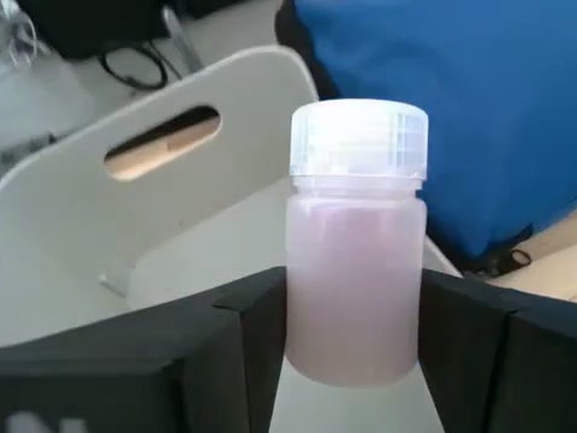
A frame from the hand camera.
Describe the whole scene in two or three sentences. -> A small translucent bottle with a white ribbed cap is held between two dark gripper fingers. Below it is a white plastic bin with a slot-shaped handle opening. A bright blue fabric item lies on the right, and some dark cables are visible at the upper left.
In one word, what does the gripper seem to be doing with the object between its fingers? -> Holding
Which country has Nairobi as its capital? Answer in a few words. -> Kenya
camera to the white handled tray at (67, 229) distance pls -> 18.9 cm
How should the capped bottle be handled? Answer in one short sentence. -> Grip it gently around the body and keep it upright.
